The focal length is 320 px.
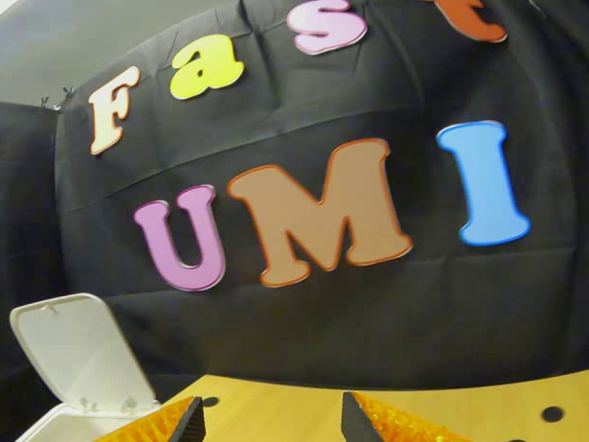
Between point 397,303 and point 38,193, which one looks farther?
point 38,193

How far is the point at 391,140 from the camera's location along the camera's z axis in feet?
2.16

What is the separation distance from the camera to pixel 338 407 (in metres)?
0.60

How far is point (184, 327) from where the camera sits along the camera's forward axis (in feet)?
2.73

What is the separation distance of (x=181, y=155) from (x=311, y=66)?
0.44 meters

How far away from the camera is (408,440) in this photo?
0.274 feet

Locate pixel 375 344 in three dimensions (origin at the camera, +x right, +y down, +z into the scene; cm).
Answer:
(19.9, 31.7, 67.0)

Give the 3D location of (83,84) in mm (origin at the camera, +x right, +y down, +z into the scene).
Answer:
(-801, -701, 959)

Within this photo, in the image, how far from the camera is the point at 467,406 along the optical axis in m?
0.48

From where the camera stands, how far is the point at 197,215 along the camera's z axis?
79.3cm

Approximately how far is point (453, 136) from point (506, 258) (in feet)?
1.04

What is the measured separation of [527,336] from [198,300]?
86.4cm

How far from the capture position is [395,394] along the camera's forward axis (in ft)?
1.99

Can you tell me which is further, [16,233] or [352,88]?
[16,233]

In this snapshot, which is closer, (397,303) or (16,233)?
(397,303)

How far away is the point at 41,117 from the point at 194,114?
786 millimetres

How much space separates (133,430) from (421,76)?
83.4 cm

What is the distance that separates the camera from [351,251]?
2.261 ft

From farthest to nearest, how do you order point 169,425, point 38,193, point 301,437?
point 38,193
point 301,437
point 169,425

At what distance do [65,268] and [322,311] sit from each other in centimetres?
100.5

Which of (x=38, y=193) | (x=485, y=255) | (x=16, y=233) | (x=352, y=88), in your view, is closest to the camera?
(x=485, y=255)

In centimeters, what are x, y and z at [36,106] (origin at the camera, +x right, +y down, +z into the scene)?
(-100.4, -63.4, 89.1)

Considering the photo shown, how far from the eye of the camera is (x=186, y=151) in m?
0.81
